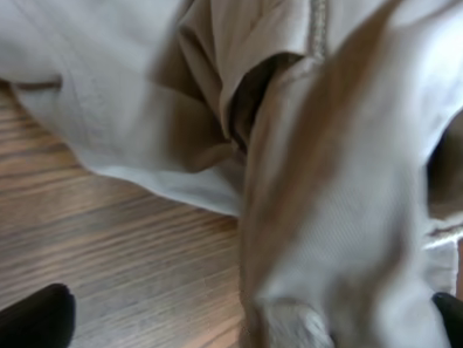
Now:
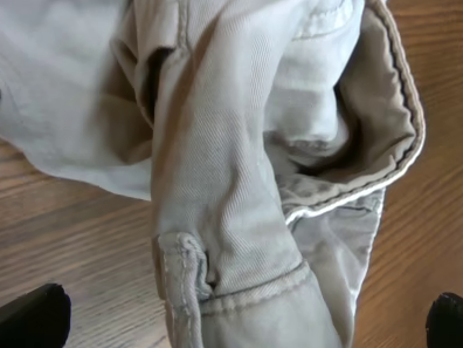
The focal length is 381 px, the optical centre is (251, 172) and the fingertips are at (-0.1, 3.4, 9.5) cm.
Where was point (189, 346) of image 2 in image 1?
out of view
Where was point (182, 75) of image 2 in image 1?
[313, 93]
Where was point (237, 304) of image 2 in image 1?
out of view
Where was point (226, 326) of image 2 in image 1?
out of view
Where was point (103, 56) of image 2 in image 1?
[161, 39]
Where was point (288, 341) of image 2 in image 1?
out of view
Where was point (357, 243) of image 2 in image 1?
[438, 281]
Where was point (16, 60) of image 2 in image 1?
[78, 42]
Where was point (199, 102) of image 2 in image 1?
[357, 143]
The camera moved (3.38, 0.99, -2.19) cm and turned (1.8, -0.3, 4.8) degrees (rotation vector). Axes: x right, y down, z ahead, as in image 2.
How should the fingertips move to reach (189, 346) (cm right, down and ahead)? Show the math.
Same point in image 1: out of view, so can't triangulate
Depth by eye ≈ 9.7 cm
Right of the camera = (x - centre x) · depth / focal length = (189 - 251) · 9.7 / 381 = -1.6 cm
Down from the camera = (y - centre y) · depth / focal length = (346 - 172) · 9.7 / 381 = 4.4 cm
Offset = (right, down, depth) - fingertips = (-1.6, 4.4, 9.7) - (-0.1, 3.4, 9.5) = (-1.5, 1.0, 0.2) cm
Is that point where the fingertips would close? maybe
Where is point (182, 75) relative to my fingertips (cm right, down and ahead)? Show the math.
Same point in image 1: (313, 93)
Lens distortion: small
Without the rotation = (313, 93) rotated by (-1.8, 0.3, -4.8) degrees = (308, 100)
Parallax in x = 308 - 182 = 126 px
Pixels from centre = 308 - 251 = 57 px
Depth = (focal length · move right - pixels from centre · move ahead) / parallax = (381 · 3.38 - 57 · (-2.19)) / 126 = (1287.78 - (-124.83)) / 126 = 1412.61 / 126 = 11.2 cm
Right of the camera = (x - centre x) · depth / focal length = (182 - 251) · 11.2 / 381 = -2.0 cm
Down from the camera = (y - centre y) · depth / focal length = (75 - 172) · 11.2 / 381 = -2.9 cm
Offset = (right, down, depth) - fingertips = (-2.0, -2.9, 11.2) - (-0.1, 3.4, 9.5) = (-1.9, -6.3, 1.7) cm
Is that point where the fingertips would close? no
